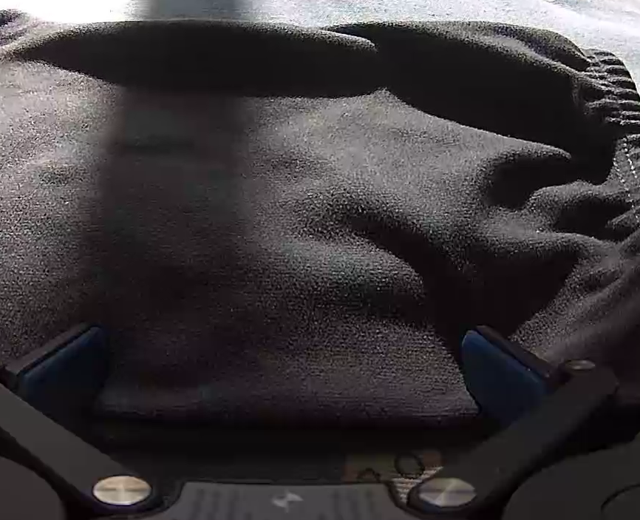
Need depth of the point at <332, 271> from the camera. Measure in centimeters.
16.3 cm.
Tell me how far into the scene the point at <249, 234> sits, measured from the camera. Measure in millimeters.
173 mm.
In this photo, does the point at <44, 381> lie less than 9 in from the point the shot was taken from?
Yes.
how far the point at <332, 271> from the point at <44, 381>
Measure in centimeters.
8.9 cm.
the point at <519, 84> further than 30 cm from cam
No.
